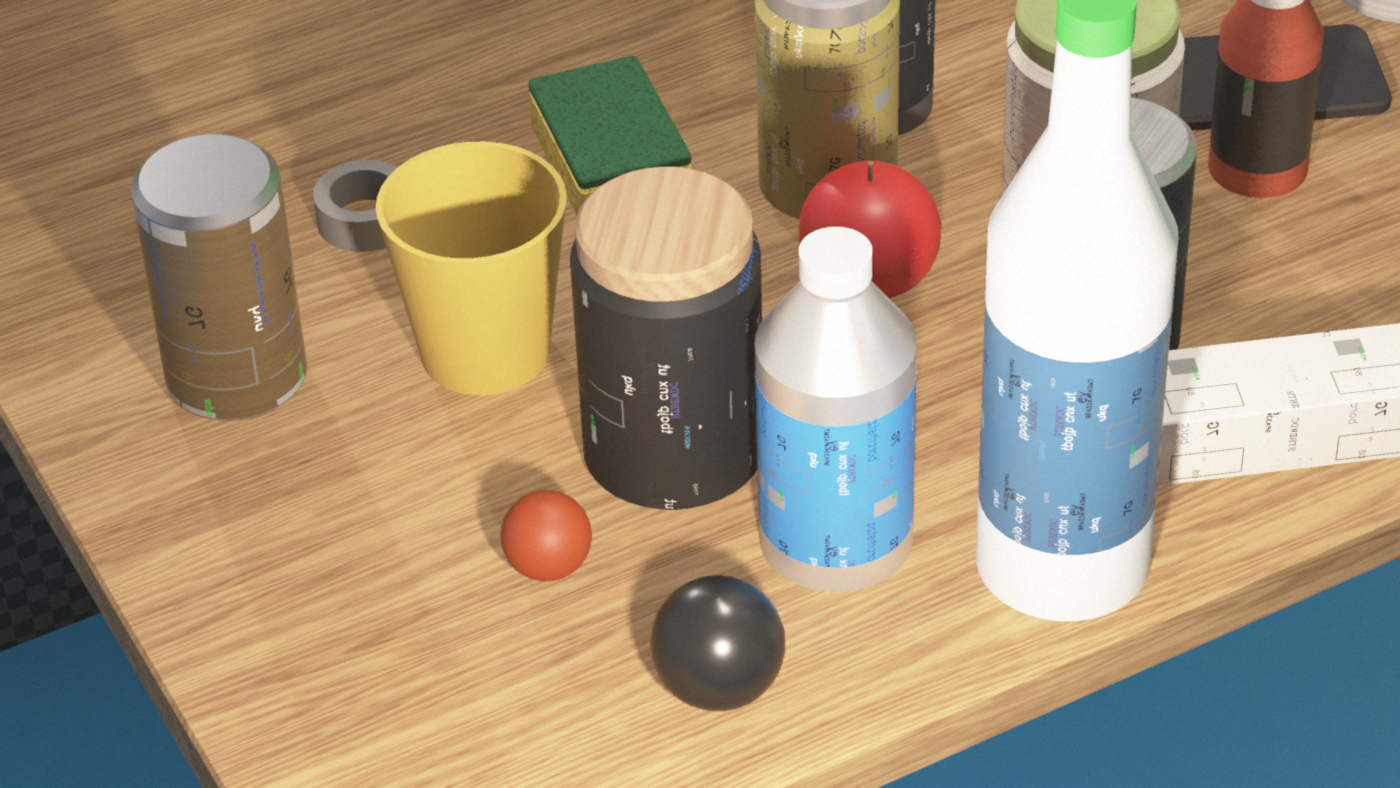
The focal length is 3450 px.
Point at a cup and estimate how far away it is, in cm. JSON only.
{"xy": [481, 299], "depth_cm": 154.5}
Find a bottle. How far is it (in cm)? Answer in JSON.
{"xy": [835, 422], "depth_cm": 142.9}
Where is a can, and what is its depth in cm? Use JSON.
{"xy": [220, 276], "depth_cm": 152.5}
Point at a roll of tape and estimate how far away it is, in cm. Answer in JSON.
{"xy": [345, 192], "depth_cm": 169.7}
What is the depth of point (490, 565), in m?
1.516
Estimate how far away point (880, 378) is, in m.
1.423
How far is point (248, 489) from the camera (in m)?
1.555
